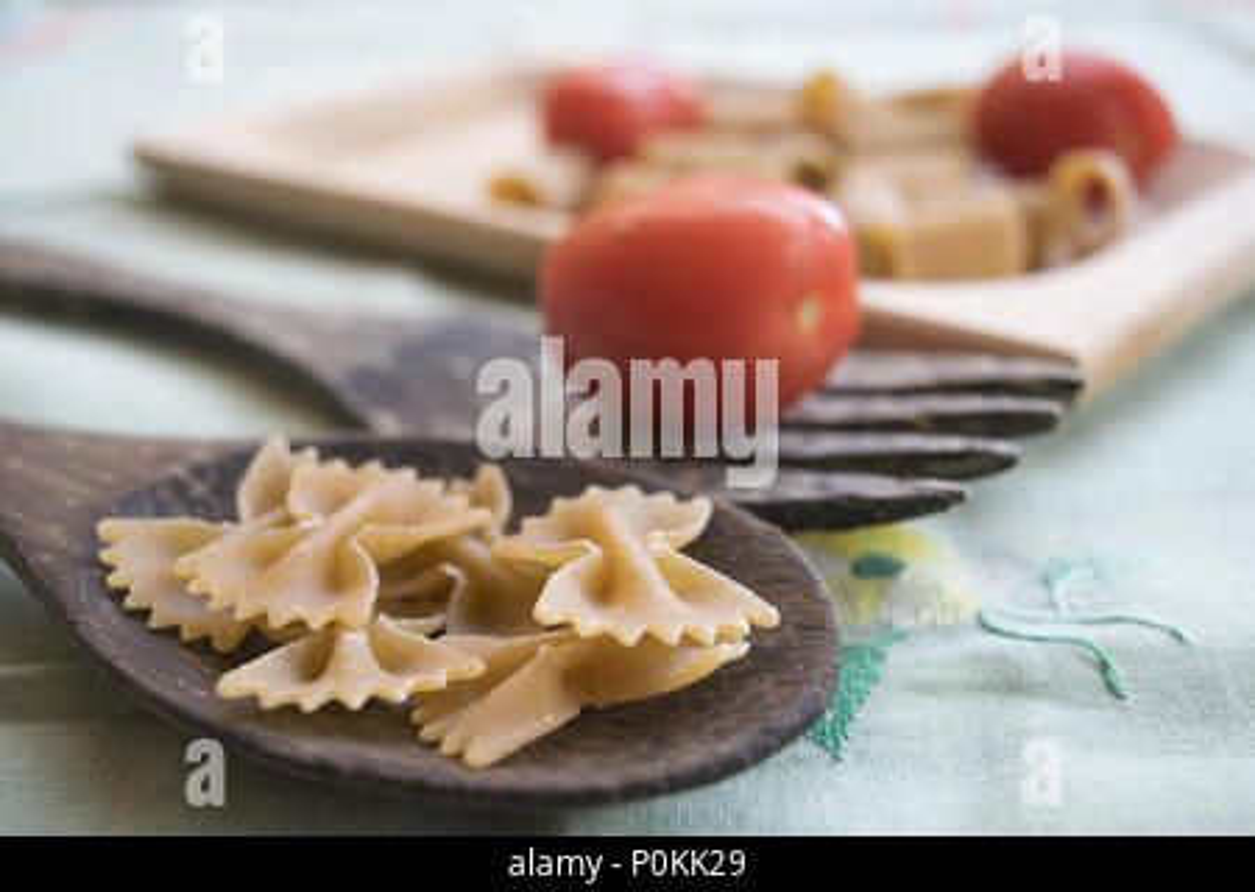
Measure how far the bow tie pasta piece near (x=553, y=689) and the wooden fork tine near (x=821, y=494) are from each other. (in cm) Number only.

5.6

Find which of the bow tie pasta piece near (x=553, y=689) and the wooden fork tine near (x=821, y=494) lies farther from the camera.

wooden fork tine

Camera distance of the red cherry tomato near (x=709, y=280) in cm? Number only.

30.0

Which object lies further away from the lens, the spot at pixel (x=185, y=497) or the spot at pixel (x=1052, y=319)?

spot at pixel (x=1052, y=319)

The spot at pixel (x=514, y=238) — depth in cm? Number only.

37.9

